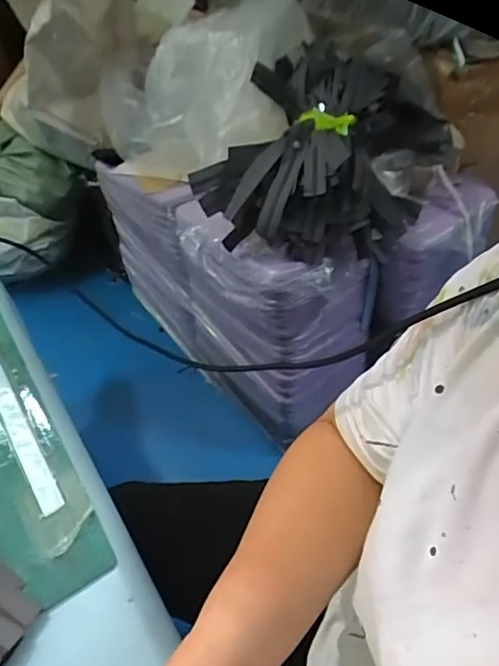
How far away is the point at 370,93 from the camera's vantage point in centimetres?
101.6

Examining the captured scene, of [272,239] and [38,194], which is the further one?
[38,194]

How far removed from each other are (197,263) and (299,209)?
248mm

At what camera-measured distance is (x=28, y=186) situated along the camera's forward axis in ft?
4.77

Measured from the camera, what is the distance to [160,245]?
49.74 inches

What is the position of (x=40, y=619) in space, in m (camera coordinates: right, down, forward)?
(-0.157, 0.215, 0.400)

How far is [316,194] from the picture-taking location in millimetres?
918

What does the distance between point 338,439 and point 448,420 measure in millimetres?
140

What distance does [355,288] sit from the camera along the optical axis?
3.557 ft

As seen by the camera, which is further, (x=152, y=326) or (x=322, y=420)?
(x=152, y=326)

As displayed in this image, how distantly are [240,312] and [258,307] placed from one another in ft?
0.22

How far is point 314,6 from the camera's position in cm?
118.8

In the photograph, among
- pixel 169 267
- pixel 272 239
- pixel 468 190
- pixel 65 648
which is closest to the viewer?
pixel 65 648

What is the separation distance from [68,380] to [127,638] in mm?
1081

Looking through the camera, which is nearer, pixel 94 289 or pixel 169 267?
pixel 169 267

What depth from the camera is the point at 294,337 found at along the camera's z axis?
1.04 metres

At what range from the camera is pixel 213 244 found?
3.415ft

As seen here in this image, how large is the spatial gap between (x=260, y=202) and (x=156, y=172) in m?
0.39

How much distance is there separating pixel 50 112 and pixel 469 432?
1392 mm

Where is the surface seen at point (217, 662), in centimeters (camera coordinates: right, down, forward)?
(-1.7, 17.8, 28.8)

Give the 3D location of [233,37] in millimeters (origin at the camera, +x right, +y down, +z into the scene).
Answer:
(-30, -554, 996)

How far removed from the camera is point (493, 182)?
3.711ft

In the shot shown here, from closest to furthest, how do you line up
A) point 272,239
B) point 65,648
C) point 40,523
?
point 65,648, point 40,523, point 272,239
